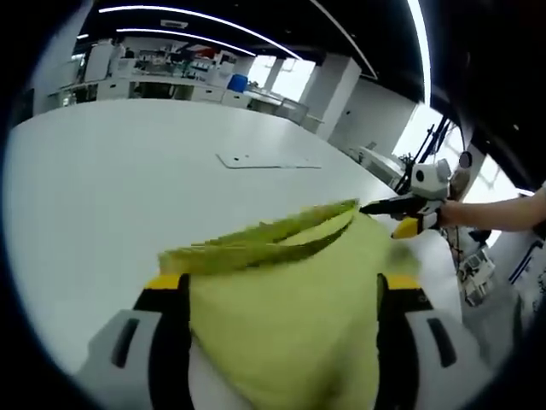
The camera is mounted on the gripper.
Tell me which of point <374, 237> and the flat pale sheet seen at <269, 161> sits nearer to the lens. point <374, 237>
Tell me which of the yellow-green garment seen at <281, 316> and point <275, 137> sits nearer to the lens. yellow-green garment seen at <281, 316>
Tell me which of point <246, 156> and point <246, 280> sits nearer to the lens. point <246, 280>
